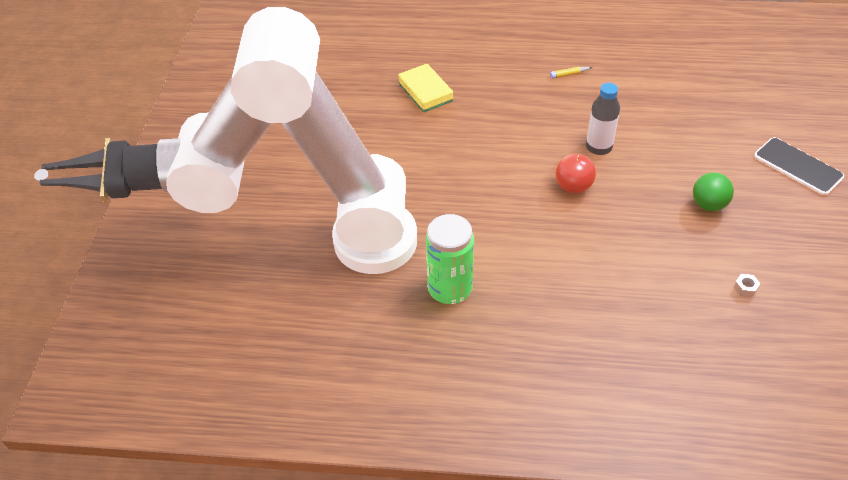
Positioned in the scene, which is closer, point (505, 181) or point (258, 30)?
point (258, 30)

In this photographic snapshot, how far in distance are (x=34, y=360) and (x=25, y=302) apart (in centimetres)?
20.5

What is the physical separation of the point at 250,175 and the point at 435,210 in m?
0.353

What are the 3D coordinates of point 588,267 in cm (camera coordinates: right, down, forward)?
(27.1, 4.5, 138.6)

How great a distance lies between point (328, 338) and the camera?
130.9cm

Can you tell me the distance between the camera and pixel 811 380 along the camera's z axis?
4.058 feet

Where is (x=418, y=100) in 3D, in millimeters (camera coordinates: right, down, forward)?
(-11, -273, 1645)

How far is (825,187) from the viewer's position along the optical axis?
1.478 meters

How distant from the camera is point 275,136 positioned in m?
1.616

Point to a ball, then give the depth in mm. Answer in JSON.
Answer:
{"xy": [713, 191], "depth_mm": 1412}

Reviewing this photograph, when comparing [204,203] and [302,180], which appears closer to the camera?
[204,203]

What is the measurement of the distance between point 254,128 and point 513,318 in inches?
19.33

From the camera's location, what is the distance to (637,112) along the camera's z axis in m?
1.632

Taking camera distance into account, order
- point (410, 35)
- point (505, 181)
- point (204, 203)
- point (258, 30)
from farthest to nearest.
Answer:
point (410, 35) → point (505, 181) → point (204, 203) → point (258, 30)

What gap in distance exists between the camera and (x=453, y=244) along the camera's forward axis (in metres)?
1.239

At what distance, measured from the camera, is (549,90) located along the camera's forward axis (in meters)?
1.682

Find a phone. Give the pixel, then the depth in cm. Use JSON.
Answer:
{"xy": [799, 166], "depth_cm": 151.3}

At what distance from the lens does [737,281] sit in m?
1.338

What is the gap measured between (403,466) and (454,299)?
0.284 metres
